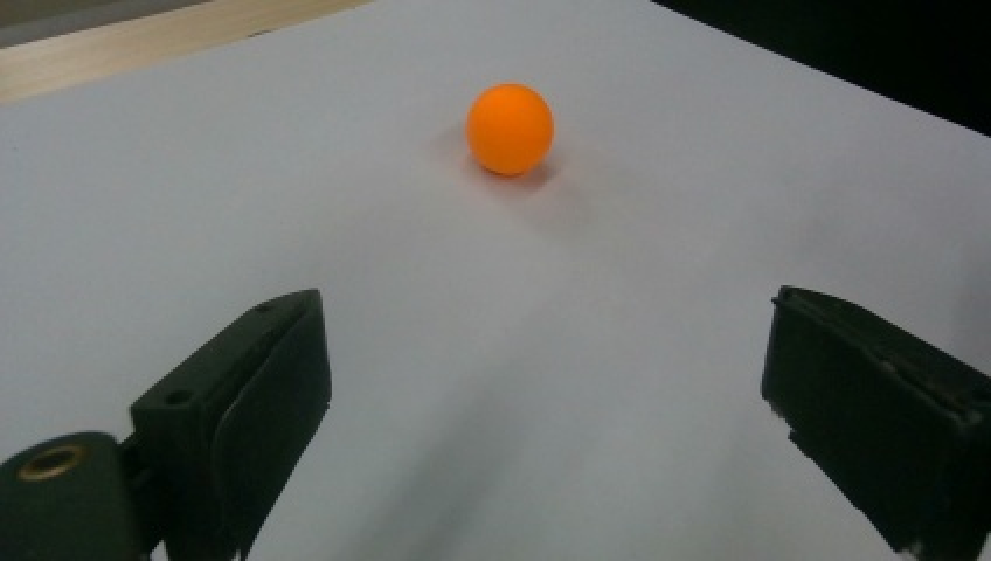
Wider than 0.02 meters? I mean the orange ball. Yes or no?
yes

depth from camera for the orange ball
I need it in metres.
0.217 meters

